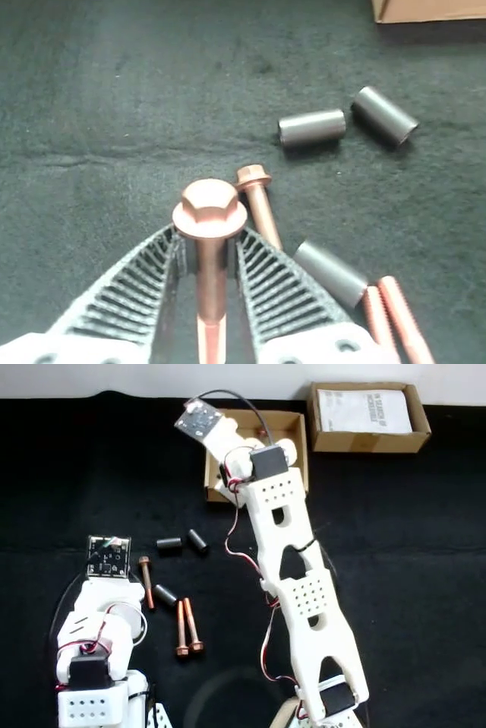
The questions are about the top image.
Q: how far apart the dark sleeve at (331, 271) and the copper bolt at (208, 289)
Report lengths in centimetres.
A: Around 7.4 cm
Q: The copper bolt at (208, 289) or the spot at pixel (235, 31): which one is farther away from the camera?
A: The spot at pixel (235, 31)
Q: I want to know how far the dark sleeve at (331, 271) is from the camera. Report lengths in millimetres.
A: Around 180 mm
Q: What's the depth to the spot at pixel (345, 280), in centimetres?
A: Around 17.9 cm
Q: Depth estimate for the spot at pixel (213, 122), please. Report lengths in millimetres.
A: Around 229 mm
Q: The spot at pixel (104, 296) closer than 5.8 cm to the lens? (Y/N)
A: N
